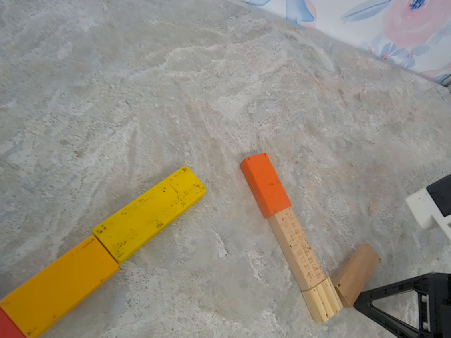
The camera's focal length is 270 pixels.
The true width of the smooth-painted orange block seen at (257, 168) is 1.2 in.
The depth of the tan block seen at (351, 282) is 11.0 in.
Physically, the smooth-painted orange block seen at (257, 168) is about 2.3 in in length.
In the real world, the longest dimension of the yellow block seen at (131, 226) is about 3.4 in.
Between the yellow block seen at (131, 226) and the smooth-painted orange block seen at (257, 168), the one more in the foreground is the yellow block.
